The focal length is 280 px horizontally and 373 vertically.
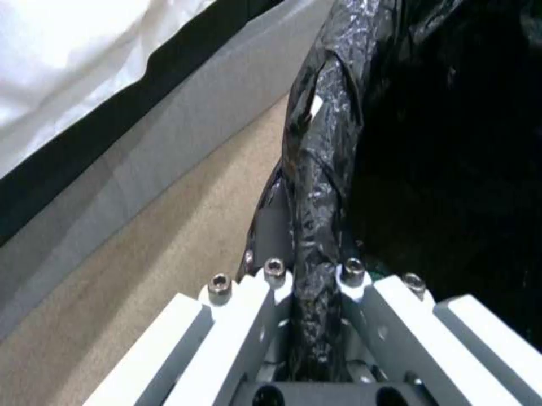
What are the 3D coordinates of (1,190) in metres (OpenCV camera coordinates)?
(-0.289, -0.010, 0.293)

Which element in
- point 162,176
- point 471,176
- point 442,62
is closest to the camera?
point 442,62

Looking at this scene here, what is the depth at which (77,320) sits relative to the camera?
1.549 feet

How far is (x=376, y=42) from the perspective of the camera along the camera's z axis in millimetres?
134

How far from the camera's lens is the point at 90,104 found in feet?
1.070

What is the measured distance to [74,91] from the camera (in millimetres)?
300

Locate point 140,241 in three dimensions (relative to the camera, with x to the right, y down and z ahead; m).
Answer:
(-0.263, 0.058, 0.555)

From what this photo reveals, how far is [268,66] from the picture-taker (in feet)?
2.292

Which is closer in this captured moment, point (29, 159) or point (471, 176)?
point (471, 176)

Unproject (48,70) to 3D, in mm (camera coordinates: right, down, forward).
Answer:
(-216, -97, 266)

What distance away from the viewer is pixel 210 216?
1.937 feet

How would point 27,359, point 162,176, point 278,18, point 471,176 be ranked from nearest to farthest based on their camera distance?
point 471,176 → point 27,359 → point 162,176 → point 278,18

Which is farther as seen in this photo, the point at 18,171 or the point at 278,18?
the point at 278,18

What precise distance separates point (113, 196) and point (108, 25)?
0.915ft

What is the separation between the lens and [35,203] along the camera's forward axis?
1.111ft

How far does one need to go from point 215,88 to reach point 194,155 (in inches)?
5.01

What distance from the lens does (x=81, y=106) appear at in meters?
0.318

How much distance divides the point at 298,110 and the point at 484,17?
13.6cm

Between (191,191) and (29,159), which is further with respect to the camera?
(191,191)

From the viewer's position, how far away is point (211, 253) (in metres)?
0.545

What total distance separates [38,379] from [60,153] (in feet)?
0.937

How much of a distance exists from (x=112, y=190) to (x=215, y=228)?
20.0 centimetres

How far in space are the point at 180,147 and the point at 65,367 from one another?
355mm
